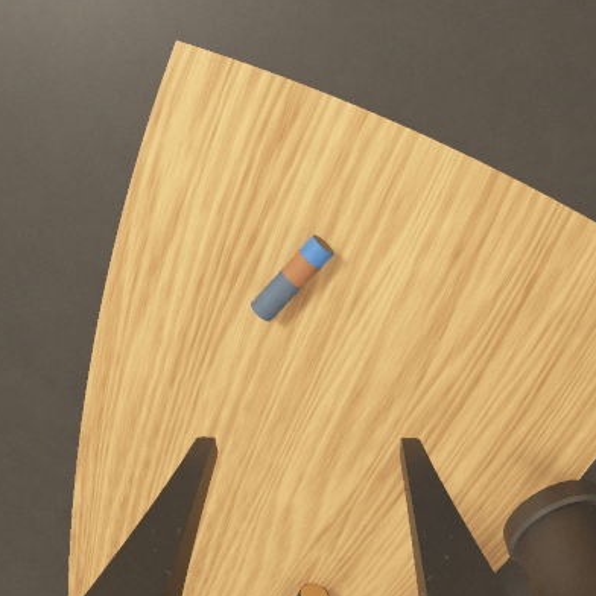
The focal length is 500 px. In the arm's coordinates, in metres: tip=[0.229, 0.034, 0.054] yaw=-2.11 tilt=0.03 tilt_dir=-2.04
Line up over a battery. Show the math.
Battery: pixel (292, 278)
Going straight down, the gripper lands at: (312, 299)
Gap right in the picture ≈ -0.009 m
Gap up in the picture ≈ 0.018 m
Picture right, in the arm's axes = (cos(yaw), sin(yaw)) = (cos(-2.11), sin(-2.11)) = (-0.513, -0.858)
Picture up, in the arm's axes = (-sin(yaw), cos(yaw)) = (0.858, -0.513)
Move = gap right × picture right + gap up × picture up = -0.009 × (-0.513, -0.858) + 0.018 × (0.858, -0.513) = (0.020, -0.002) m
Goal = tip + move = (0.229, 0.034) + (0.020, -0.002) = (0.249, 0.032) m
Length of the move = √(0.020² + (-0.002)²) = 0.02010 m
Lined up before moving (within 0.02 m)? 0.02010 ≥ 0.02, so no
